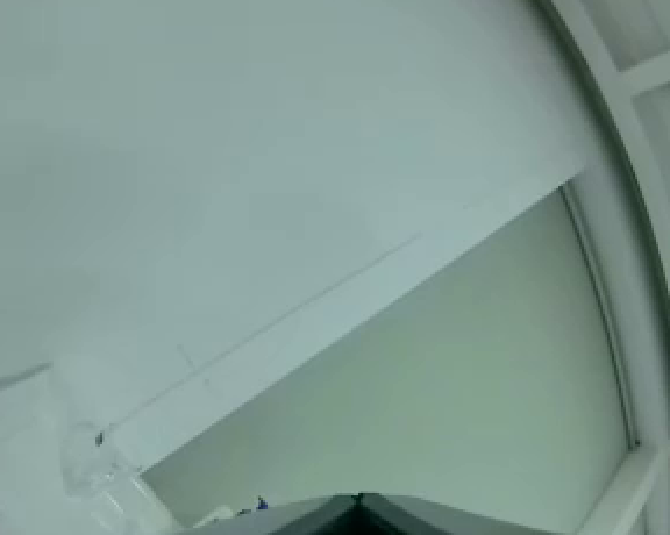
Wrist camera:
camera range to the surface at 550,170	40.0 inches.
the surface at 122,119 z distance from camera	22.6 inches.
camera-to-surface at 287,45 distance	28.5 inches.
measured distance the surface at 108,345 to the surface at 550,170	48.9 inches.
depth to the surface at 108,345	19.8 inches.
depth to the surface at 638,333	47.5 inches.
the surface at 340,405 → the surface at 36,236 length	28.3 inches.
